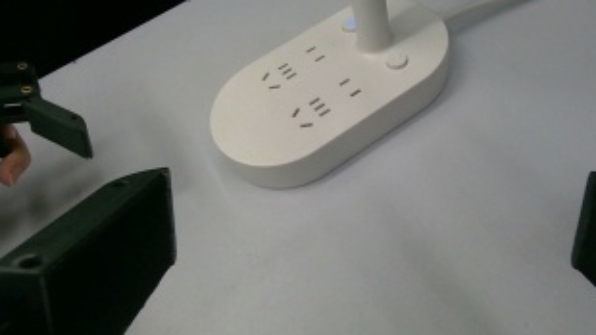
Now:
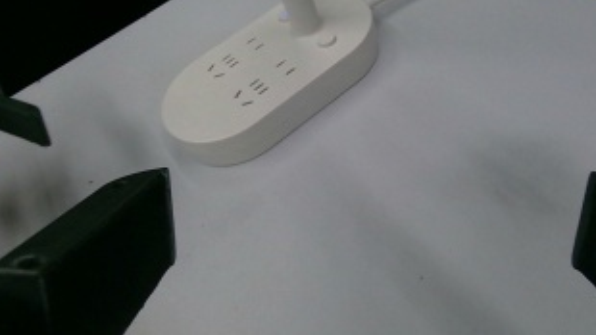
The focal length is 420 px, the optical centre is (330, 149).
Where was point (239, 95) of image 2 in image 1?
[297, 114]
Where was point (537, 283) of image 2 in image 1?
out of view
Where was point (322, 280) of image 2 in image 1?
out of view
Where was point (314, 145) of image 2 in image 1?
[374, 177]
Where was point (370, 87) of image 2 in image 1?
[438, 116]
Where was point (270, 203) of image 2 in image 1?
[323, 238]
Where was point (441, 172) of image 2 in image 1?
[518, 229]
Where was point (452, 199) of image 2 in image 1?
[531, 263]
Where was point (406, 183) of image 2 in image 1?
[478, 237]
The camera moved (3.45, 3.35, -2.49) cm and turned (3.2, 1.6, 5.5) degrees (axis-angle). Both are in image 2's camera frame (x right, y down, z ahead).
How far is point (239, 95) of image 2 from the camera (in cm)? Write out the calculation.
Match in image 1: (297, 114)
Lens distortion: small
Without the rotation = (297, 114) rotated by (-3.2, -1.6, -5.5) degrees = (283, 141)
Disparity in y = 141 − 95 = 46 px
Pixels from centre = 141 − 149 = -8 px
Depth = (focal length × move down − pixels from centre × move ahead) / disparity = (420 × 3.35 − (-8) × (-2.49)) / 46 = (1407 − 19.92) / 46 = 1387.08 / 46 = 30.2 cm
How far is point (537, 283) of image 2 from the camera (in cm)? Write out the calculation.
Match in image 1: out of view, so can't triangulate
Depth by eye ≈ 20.7 cm
